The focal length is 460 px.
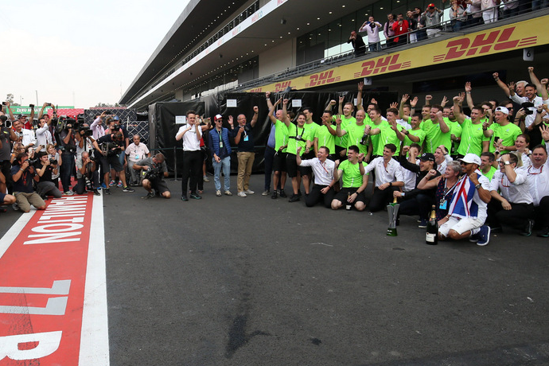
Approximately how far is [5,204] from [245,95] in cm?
788

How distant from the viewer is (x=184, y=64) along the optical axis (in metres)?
48.2

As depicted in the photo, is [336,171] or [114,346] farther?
[336,171]

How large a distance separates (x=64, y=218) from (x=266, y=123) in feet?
25.6

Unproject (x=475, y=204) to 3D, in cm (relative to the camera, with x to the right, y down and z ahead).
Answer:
(263, 29, 676)

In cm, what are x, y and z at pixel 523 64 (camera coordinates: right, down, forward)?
(835, -408, 1758)

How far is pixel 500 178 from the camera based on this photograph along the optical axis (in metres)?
7.55

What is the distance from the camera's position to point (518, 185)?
24.5ft

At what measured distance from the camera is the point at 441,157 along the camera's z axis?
305 inches

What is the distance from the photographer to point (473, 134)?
8.64 meters

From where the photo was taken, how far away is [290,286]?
4.73m

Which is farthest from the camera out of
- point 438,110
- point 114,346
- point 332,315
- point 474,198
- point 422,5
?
point 422,5

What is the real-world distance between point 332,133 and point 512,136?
3204mm

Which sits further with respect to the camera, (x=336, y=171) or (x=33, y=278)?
(x=336, y=171)

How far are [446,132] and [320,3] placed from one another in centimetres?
1796

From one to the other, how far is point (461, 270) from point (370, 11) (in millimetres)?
22454

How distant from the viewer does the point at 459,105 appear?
8967mm

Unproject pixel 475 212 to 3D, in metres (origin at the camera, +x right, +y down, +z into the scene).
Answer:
(2.62, 0.39, 6.73)

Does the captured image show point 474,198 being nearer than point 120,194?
Yes

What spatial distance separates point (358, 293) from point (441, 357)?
1259mm

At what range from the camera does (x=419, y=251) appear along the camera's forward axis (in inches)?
246

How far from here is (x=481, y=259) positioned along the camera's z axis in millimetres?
5925

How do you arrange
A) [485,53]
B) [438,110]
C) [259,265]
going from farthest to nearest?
[485,53] > [438,110] > [259,265]
